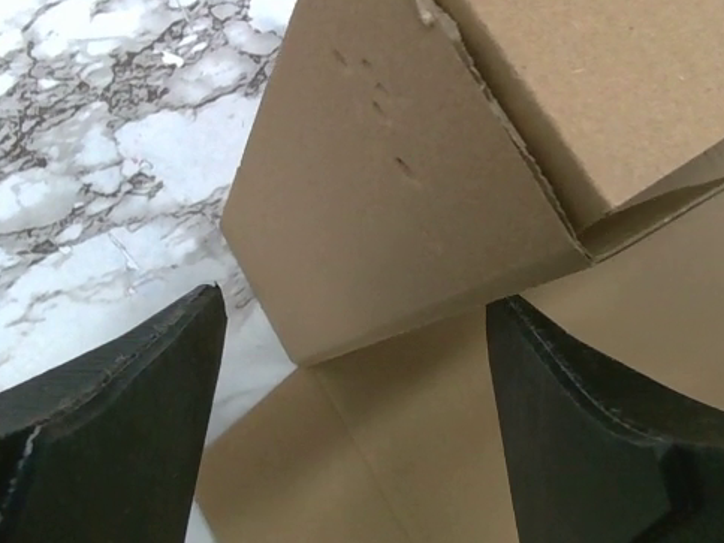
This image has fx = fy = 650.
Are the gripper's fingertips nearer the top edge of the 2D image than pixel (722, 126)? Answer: no
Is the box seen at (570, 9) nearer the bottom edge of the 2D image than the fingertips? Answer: no
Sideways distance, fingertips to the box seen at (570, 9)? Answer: right by 3.2 cm
